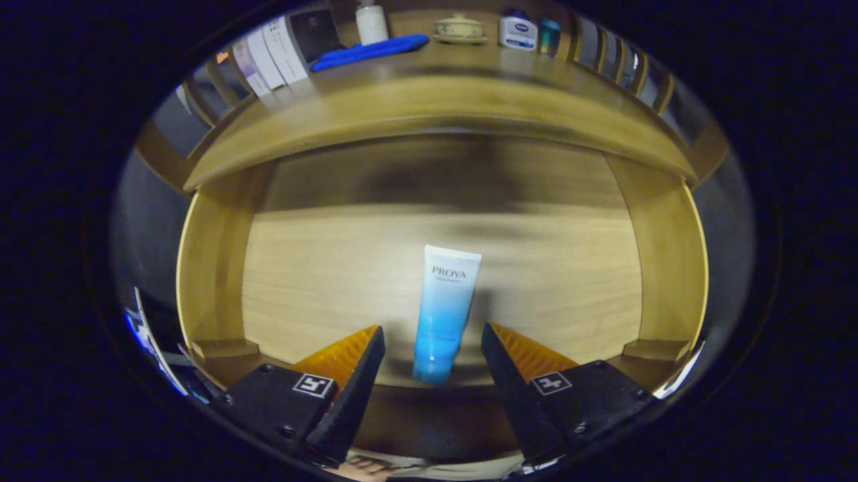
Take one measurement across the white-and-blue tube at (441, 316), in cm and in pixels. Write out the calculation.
Real span: about 3.7 cm
Endpoints: (418, 312), (467, 321)
Apparent span = sqrt((467 - 418)^2 + (321 - 312)^2) = 50 px
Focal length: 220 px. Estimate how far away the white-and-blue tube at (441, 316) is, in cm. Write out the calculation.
Distance = focal length * real span / apparent span = 220 * 3.7 / 50 = 16.3 cm
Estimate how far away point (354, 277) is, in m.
0.180
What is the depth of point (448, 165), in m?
0.211
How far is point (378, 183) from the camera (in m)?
0.209
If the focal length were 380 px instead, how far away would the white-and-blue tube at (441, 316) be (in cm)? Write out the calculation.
Distance = focal length * real span / apparent span = 380 * 3.7 / 50 = 28.1 cm
